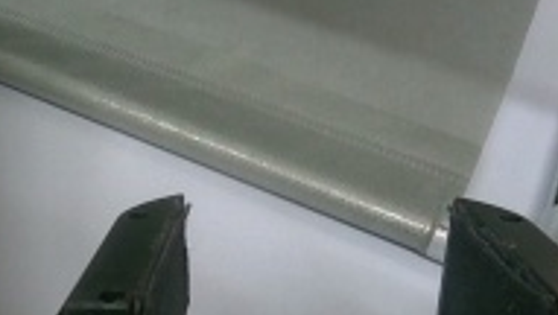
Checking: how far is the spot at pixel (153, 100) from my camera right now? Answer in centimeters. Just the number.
19.3
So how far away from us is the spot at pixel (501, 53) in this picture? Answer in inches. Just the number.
8.7
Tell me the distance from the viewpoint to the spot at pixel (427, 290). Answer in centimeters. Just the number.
16.1
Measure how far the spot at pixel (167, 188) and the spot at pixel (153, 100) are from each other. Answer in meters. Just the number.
0.030
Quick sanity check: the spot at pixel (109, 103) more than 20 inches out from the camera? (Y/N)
N
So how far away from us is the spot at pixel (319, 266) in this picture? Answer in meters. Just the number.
0.164
